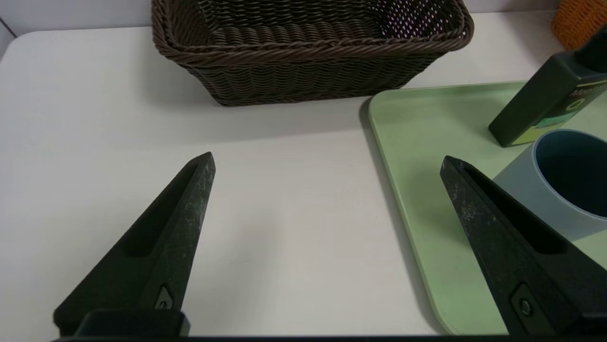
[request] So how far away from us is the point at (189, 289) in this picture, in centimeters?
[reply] It's roughly 24.9 cm from the lens.
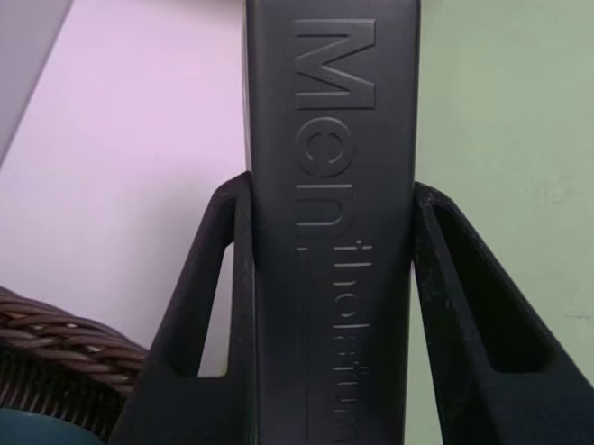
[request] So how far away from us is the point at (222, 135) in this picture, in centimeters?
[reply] It's roughly 31.5 cm from the lens.
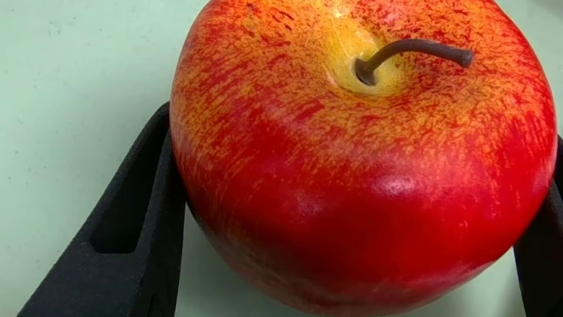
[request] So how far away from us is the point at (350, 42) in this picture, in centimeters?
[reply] It's roughly 8.3 cm from the lens.
